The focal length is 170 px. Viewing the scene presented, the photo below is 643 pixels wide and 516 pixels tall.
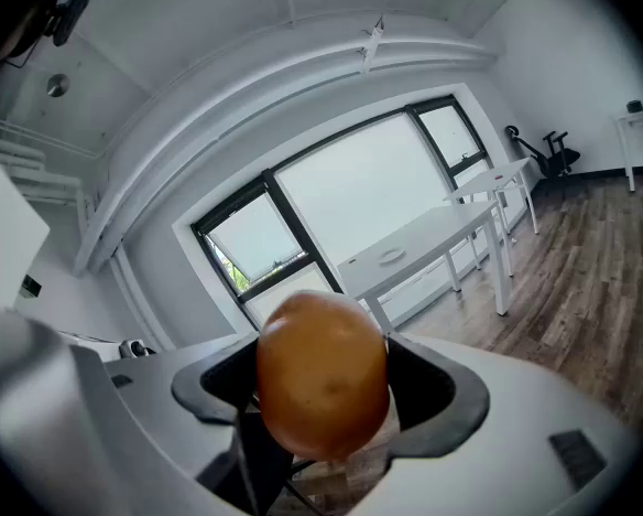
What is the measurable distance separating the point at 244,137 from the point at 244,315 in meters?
1.471

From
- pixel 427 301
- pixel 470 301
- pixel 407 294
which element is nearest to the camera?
pixel 470 301

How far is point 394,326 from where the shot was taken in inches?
49.64

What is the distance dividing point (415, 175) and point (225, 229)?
6.217 ft

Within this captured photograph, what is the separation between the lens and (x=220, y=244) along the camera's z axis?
1.406 m

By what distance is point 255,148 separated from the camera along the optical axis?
37.06 inches

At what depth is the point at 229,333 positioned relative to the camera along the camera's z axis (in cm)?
114.0

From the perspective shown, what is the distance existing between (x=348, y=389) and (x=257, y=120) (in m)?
1.381

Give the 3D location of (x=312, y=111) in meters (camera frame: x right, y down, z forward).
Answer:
(-0.065, -1.015, 0.923)

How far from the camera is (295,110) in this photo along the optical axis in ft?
2.986

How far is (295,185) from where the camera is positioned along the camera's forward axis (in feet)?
4.343

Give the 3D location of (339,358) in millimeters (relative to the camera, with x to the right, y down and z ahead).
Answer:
(9, 48, 74)

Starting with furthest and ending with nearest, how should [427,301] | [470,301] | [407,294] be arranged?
[407,294], [427,301], [470,301]

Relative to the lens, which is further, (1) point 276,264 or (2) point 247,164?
(1) point 276,264

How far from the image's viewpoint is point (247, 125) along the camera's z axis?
896 millimetres

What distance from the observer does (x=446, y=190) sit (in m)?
1.456

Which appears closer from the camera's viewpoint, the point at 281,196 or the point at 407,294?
the point at 281,196

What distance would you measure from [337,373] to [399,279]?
0.535m

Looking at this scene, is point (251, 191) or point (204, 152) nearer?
point (204, 152)

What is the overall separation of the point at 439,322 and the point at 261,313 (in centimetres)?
150.4

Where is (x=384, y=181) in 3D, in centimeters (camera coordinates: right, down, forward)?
(58.6, -70.2, 139.0)

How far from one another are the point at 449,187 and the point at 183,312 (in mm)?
2754

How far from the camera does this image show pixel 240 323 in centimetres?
130.7
